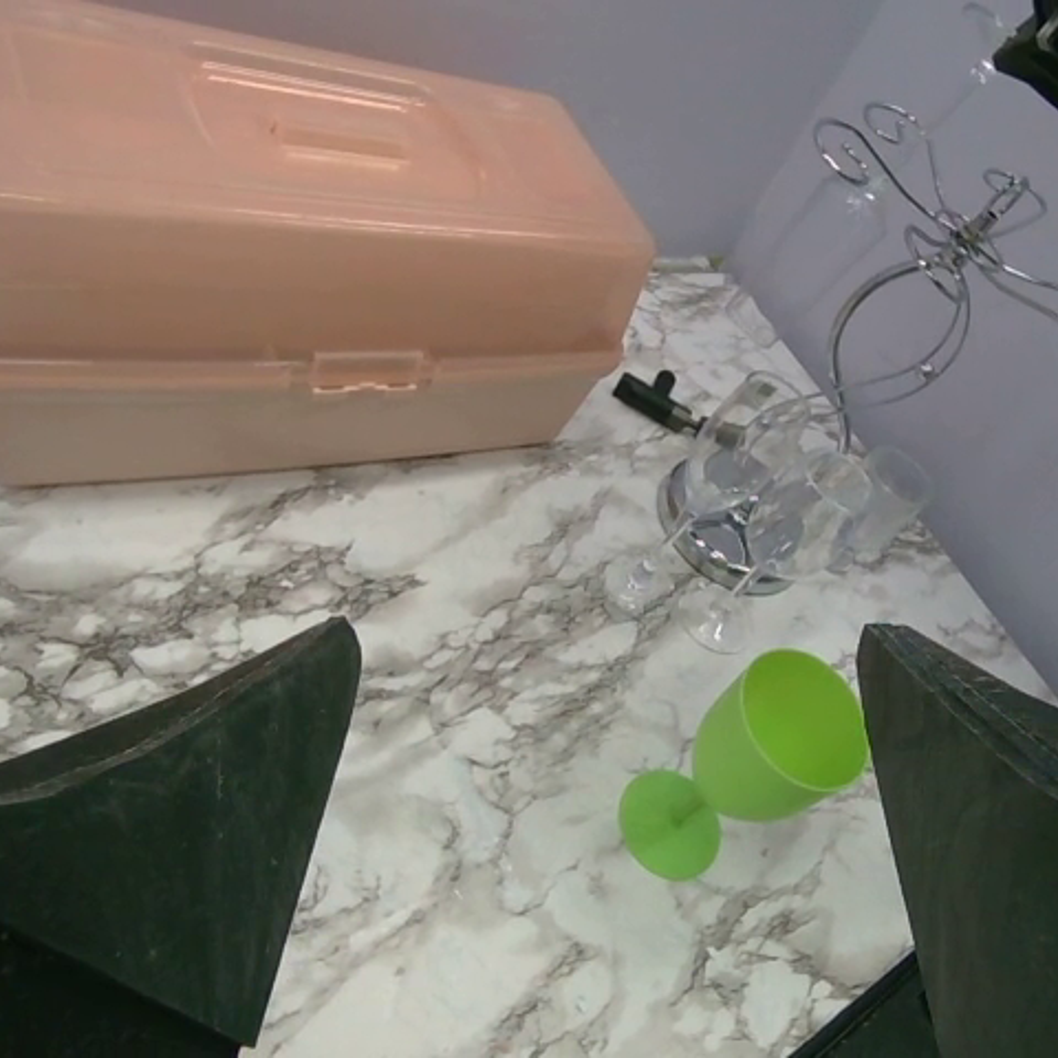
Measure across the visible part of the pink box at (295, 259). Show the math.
Physical size ≈ 26.8 cm
Opposite edges: (295, 47), (295, 466)
Apparent size = 466 - 47 = 419 px
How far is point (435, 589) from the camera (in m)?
0.61
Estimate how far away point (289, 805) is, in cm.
11.9
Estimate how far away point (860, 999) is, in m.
0.56
